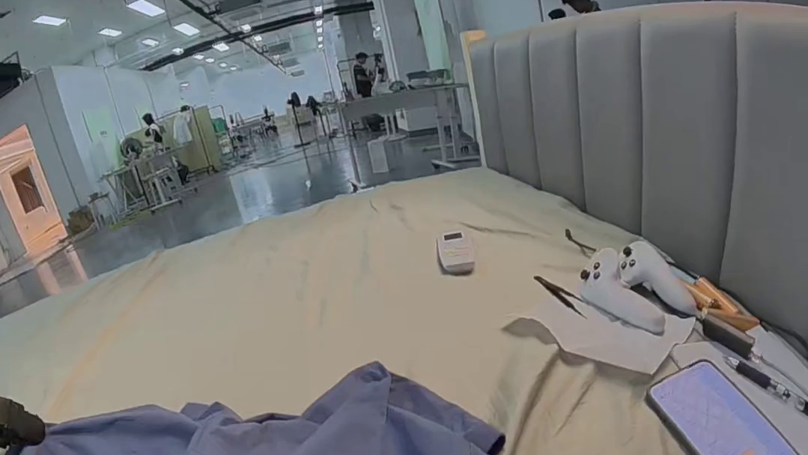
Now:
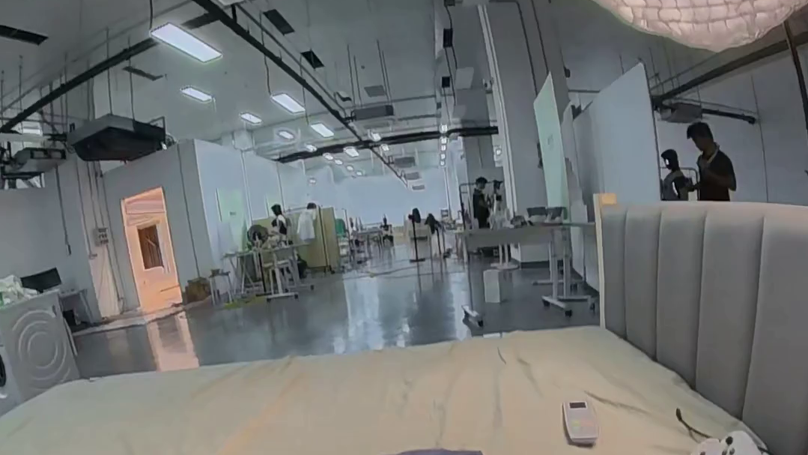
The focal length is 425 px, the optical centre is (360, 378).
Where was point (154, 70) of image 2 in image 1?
[0, 6]
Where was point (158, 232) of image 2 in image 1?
[31, 172]
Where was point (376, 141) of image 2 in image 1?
[246, 32]
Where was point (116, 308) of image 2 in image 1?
[3, 261]
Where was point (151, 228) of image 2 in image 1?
[24, 171]
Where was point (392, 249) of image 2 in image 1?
[277, 139]
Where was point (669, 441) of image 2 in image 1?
[559, 260]
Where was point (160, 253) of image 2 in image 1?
[38, 193]
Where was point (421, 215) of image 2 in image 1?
[300, 99]
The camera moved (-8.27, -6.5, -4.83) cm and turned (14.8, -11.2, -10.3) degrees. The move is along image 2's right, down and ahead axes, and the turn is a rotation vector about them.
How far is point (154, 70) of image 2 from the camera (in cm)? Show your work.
Same point in image 1: (0, 6)
Lens distortion: too large to triangulate
Depth ≈ 564.6 cm
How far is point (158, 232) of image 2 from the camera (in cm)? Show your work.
Same point in image 1: (31, 172)
Lens distortion: too large to triangulate
Depth ≈ 696.3 cm
